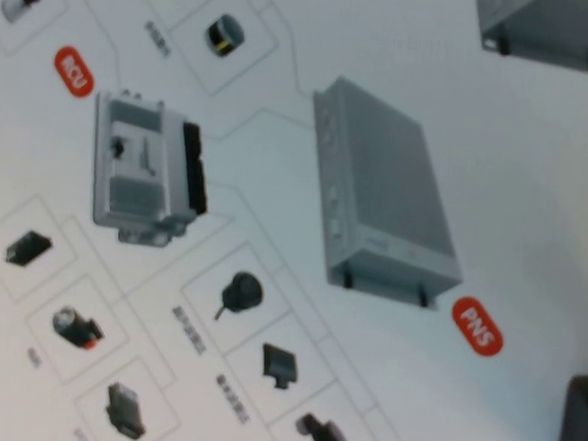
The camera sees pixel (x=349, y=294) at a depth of 140 millimetres.
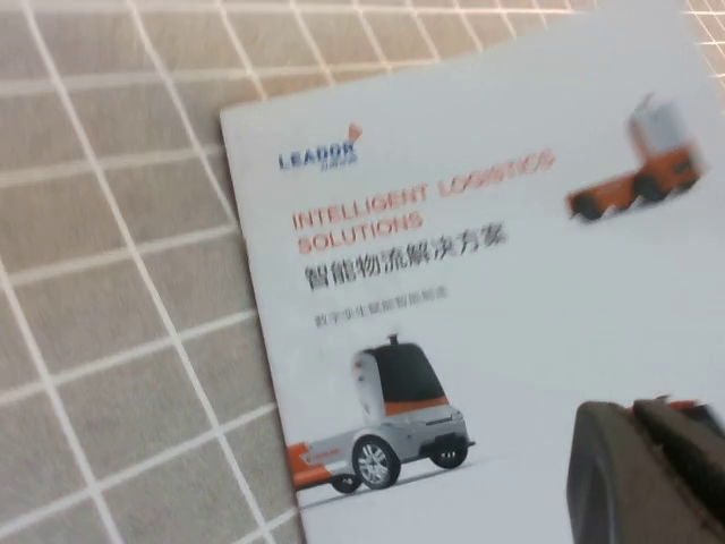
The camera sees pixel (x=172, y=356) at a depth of 277 millimetres.
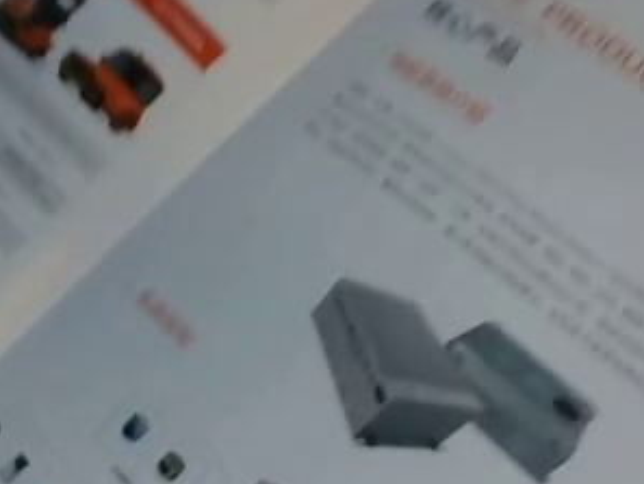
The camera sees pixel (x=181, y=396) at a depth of 355 millimetres.
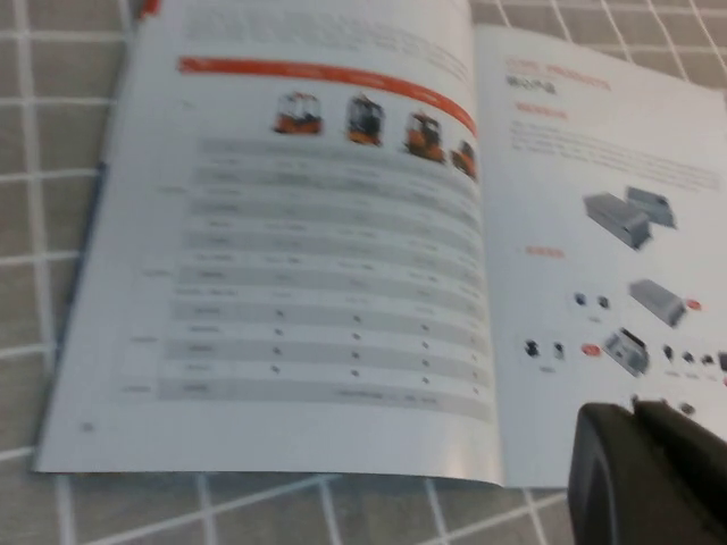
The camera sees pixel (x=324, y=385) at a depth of 321 millimetres.
